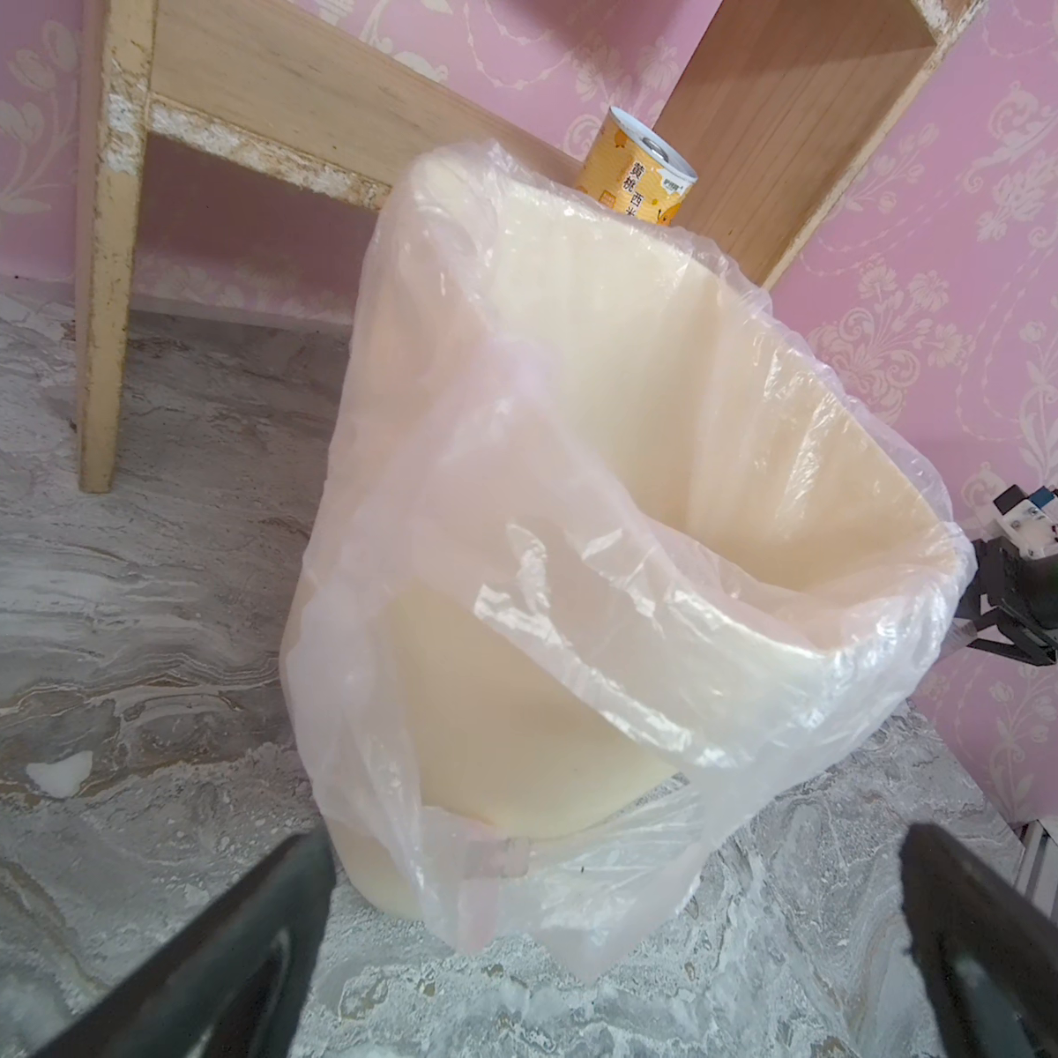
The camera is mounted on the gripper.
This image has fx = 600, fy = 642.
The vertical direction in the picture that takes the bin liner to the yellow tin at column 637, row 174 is up.
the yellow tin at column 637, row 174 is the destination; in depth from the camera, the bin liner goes farther
